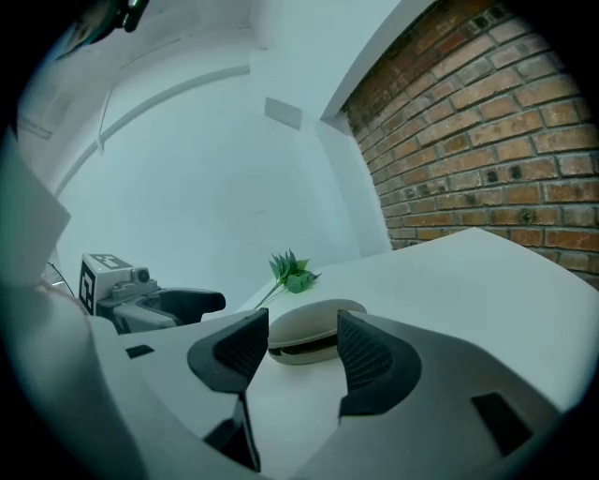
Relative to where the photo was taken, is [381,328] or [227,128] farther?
[227,128]

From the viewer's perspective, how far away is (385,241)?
70.1cm

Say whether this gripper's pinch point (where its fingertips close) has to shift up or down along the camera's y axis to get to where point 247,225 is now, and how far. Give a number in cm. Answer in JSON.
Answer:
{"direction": "up", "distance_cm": 12.6}

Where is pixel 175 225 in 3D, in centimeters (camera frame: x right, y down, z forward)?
(-64.2, -7.5, 58.1)

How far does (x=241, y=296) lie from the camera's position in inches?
26.50

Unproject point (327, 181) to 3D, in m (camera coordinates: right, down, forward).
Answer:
(0.135, -0.305, 0.698)

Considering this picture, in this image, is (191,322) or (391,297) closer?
(191,322)

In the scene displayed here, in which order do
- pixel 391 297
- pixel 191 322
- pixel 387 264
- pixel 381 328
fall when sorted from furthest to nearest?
pixel 387 264, pixel 391 297, pixel 191 322, pixel 381 328

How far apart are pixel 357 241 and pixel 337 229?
152mm

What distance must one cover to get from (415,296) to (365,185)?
606 mm

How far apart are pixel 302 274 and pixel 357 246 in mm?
368

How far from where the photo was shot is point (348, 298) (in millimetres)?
296

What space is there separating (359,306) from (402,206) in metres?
0.559

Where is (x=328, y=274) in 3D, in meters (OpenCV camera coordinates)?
(0.090, 0.114, 0.460)

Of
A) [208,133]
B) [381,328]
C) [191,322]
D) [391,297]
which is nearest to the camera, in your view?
[381,328]

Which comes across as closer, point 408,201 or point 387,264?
point 387,264

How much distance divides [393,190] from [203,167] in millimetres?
947

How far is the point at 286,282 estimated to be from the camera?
16.85 inches

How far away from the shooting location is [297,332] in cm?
18.0

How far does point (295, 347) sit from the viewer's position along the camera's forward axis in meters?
0.170

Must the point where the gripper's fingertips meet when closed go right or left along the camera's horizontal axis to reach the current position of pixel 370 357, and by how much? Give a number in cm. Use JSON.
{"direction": "right", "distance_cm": 4.3}

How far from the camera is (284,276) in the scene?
439mm

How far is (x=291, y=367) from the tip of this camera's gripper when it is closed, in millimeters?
158

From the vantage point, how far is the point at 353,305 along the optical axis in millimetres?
203

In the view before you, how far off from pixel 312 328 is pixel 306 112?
0.887 metres

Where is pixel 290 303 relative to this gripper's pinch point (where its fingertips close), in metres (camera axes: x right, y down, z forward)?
(-0.022, 0.120, 0.261)

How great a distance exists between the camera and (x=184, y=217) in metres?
0.594
